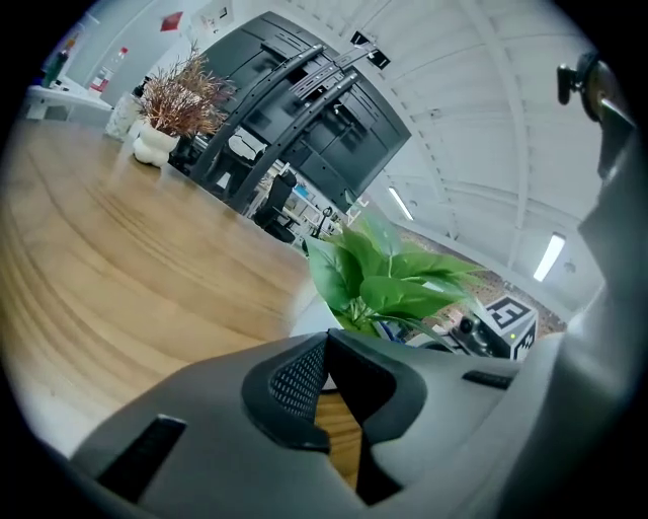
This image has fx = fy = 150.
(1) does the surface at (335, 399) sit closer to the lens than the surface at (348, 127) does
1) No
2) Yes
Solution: 2) Yes
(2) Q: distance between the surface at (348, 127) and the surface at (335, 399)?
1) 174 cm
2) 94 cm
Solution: 2) 94 cm
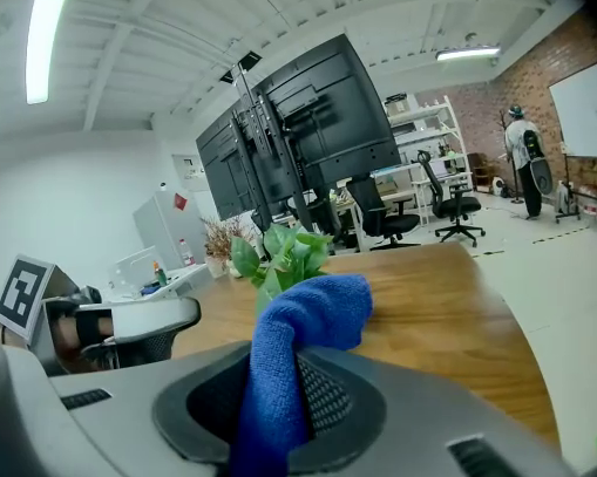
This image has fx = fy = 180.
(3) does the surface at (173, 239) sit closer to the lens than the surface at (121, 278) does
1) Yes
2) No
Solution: 2) No
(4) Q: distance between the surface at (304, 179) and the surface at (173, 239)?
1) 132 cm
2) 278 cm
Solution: 1) 132 cm
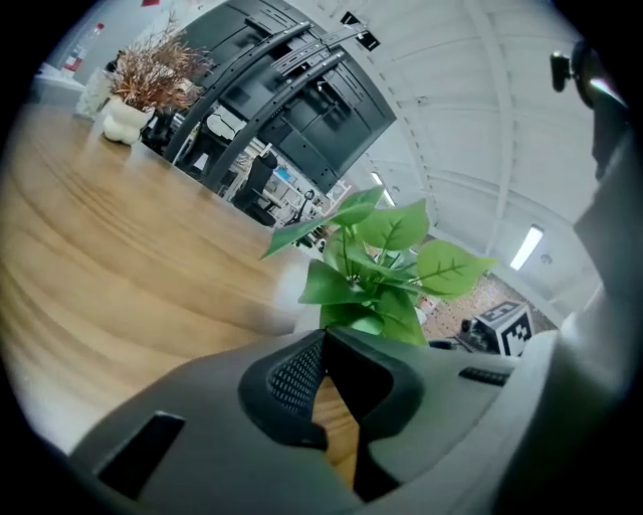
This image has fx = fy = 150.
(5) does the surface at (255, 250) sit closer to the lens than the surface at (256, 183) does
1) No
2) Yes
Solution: 2) Yes
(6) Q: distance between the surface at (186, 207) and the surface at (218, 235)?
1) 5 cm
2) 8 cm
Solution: 2) 8 cm
